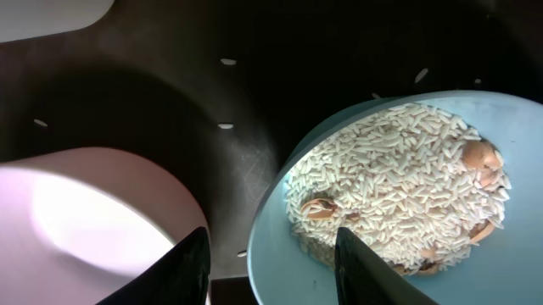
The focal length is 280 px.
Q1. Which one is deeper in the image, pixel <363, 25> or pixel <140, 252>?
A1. pixel <140, 252>

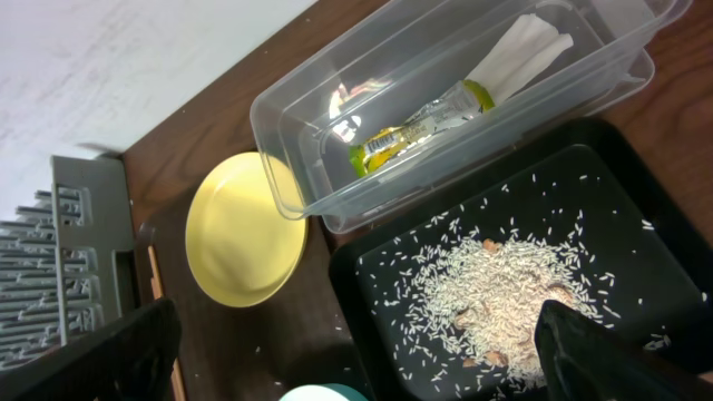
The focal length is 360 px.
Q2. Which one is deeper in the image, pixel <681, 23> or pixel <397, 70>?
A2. pixel <397, 70>

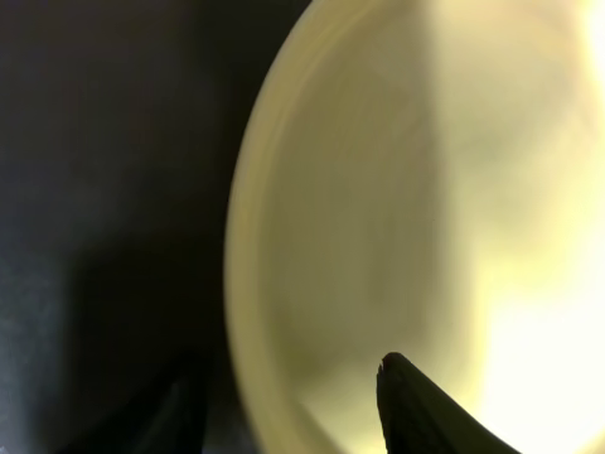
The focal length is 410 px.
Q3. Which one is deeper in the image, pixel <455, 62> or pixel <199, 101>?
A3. pixel <455, 62>

